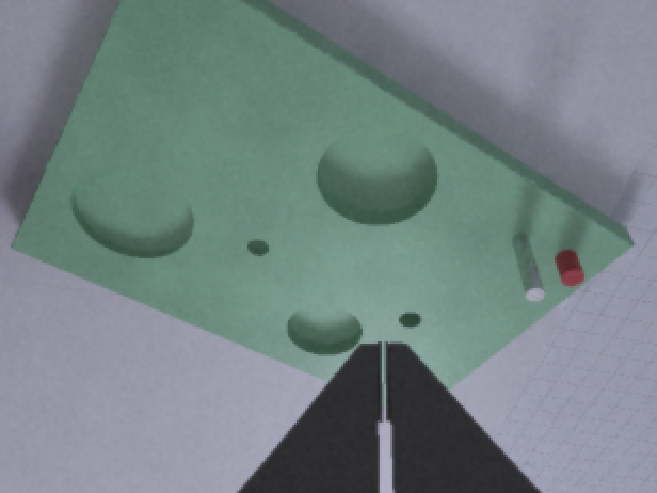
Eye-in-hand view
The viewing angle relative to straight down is 42°.
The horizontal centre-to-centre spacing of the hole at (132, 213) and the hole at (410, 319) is 9.9 centimetres.
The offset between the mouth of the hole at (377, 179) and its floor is 0.7 centimetres.
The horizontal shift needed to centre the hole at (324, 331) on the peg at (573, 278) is 8.7 centimetres.
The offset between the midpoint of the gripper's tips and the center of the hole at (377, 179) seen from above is 0.3 centimetres.
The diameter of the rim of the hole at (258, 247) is 0.7 centimetres.
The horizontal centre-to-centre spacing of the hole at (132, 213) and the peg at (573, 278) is 13.7 centimetres.
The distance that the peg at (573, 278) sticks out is 0.9 centimetres.
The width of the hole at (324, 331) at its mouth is 2.7 centimetres.
